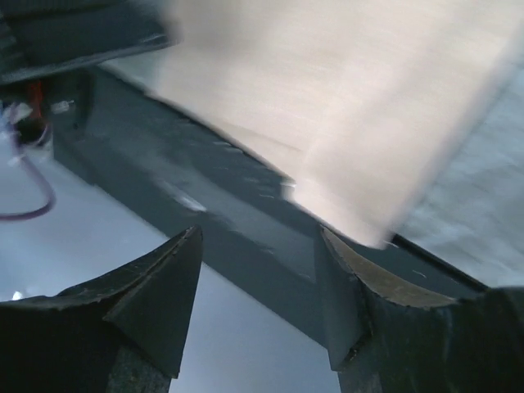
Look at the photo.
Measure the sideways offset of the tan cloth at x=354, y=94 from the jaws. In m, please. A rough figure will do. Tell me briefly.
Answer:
Best guess: 0.06 m right.
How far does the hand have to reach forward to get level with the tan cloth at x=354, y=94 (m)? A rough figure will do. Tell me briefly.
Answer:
0.09 m forward.
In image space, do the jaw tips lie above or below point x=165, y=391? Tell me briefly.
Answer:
The jaw tips appear above point x=165, y=391 in the camera image.
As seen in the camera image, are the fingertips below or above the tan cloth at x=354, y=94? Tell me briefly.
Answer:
The fingertips appear below the tan cloth at x=354, y=94 in the camera image.
